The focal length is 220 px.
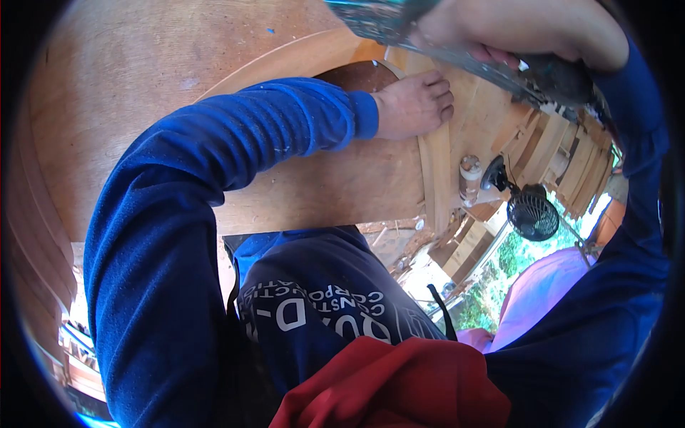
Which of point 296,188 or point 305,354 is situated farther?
point 296,188

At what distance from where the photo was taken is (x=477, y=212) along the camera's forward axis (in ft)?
7.407

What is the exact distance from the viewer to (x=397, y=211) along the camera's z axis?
49.7 centimetres

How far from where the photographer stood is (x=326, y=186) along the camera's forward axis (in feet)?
1.229

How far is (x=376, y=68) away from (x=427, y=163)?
209 millimetres

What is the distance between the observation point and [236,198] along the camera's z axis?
12.29 inches

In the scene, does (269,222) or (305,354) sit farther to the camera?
(269,222)

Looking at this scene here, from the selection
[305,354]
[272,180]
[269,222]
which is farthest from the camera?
[269,222]

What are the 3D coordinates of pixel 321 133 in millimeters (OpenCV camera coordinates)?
(-18, -71, 210)

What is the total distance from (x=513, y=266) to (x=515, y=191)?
282.37 inches

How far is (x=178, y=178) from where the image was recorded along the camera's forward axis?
0.123 meters

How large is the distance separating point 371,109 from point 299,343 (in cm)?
24.7

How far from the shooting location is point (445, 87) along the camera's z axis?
0.254 m

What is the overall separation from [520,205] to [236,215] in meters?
0.743

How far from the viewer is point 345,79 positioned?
0.265m

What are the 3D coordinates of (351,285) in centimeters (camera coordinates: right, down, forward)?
(1.4, 9.2, 24.3)

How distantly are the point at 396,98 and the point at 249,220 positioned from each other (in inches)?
11.53

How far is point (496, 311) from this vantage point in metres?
4.140

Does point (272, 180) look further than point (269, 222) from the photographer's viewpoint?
No

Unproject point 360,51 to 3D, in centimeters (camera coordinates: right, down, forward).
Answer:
(2.5, -17.7, 20.7)

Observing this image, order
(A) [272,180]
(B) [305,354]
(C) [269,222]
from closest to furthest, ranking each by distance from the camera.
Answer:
(B) [305,354]
(A) [272,180]
(C) [269,222]

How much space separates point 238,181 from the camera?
185 mm

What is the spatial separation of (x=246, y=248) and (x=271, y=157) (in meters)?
0.340
